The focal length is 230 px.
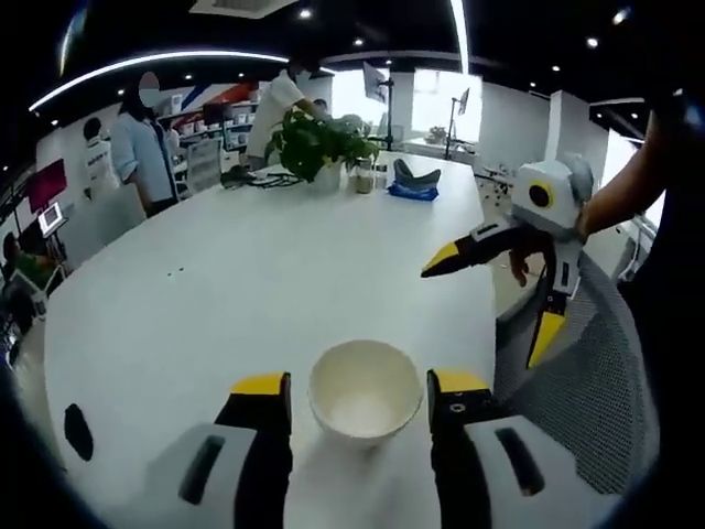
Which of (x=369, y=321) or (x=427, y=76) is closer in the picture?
(x=369, y=321)

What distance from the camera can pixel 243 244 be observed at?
497 mm

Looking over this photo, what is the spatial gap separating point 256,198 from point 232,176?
28.6 centimetres

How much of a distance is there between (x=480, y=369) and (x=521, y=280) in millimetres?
125

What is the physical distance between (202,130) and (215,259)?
5.171 m

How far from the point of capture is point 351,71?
4.319 metres

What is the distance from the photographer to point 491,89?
3.411m

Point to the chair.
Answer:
(578, 408)

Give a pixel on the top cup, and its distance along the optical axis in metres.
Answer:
(366, 391), 0.139 metres

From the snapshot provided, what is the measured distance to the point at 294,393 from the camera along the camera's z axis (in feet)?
0.746

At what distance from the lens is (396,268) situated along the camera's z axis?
43.3 centimetres

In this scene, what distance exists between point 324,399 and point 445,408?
8.6cm

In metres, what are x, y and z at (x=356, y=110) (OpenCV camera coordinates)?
(-0.025, -3.725, 4.781)

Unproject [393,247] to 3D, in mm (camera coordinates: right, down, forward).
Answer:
(78, -37, 495)

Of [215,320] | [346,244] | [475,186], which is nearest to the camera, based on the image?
[215,320]

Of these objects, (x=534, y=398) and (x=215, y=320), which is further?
(x=215, y=320)

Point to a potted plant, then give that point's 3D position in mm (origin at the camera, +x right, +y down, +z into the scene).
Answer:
(314,143), at (-131, -370, 640)

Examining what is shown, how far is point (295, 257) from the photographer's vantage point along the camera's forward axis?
45.5 cm

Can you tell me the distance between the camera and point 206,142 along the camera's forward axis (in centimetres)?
169.5

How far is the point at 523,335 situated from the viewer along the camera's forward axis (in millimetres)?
270
